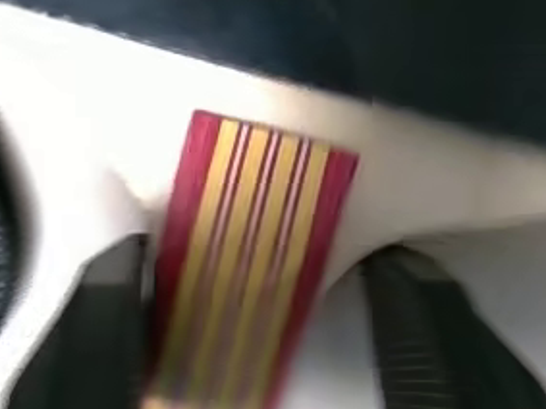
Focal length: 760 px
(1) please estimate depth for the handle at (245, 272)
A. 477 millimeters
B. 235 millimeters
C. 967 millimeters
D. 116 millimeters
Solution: D
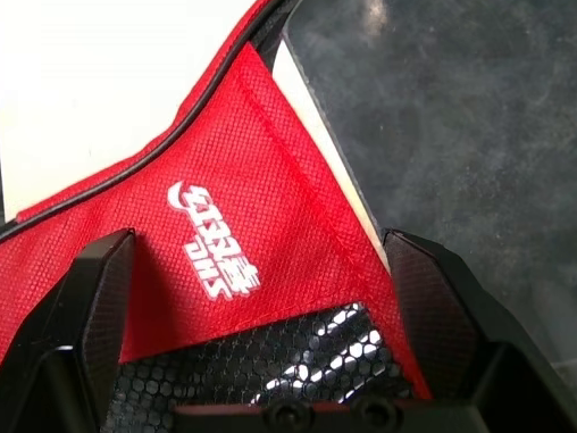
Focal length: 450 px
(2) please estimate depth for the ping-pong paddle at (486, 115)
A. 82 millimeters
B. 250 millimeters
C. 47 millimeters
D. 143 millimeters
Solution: D
